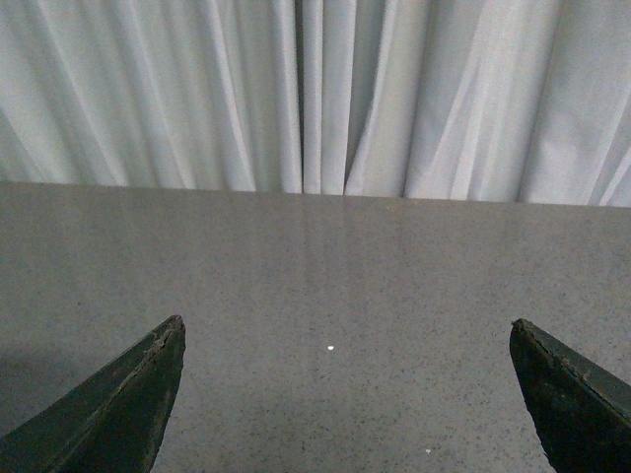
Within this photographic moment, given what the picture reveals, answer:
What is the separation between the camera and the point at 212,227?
61.7 cm

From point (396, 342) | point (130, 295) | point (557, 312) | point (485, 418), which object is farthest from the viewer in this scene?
point (130, 295)

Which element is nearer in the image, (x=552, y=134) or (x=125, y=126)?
(x=552, y=134)

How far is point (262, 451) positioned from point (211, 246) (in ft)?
1.057

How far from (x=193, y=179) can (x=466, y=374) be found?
0.591m

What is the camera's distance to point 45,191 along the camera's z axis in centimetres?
74.7

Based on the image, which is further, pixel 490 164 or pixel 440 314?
pixel 490 164

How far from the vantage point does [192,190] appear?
735 millimetres

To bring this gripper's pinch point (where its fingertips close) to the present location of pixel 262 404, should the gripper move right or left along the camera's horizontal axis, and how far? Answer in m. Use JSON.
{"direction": "left", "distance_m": 0.055}

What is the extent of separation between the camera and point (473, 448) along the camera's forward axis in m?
0.308

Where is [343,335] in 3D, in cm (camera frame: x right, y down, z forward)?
(2.9, 10.0, 41.5)

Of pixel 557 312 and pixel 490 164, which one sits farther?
pixel 490 164

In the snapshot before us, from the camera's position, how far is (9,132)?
28.42 inches

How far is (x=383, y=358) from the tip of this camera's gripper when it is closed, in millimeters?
307

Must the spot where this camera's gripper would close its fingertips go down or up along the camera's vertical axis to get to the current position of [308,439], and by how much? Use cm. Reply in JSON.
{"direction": "down", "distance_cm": 14.0}

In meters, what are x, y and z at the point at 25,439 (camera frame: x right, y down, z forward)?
(-0.045, 0.031, 0.060)

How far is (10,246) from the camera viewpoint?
0.577 metres

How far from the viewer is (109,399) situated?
0.226 ft

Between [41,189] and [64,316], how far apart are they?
0.428 meters

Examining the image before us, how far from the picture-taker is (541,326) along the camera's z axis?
41.4 cm

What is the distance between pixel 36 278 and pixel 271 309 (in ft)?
1.059

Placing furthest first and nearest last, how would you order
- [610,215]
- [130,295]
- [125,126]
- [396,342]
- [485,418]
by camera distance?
1. [125,126]
2. [610,215]
3. [130,295]
4. [396,342]
5. [485,418]

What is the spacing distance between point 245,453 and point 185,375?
10.3 centimetres

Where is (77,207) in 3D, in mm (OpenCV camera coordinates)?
(-419, -59, 684)

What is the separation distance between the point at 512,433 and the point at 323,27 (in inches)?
20.44

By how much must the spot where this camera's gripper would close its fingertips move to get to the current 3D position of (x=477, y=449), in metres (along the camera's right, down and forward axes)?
(0.120, 0.143, 0.207)

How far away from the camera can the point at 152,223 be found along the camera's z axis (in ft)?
2.071
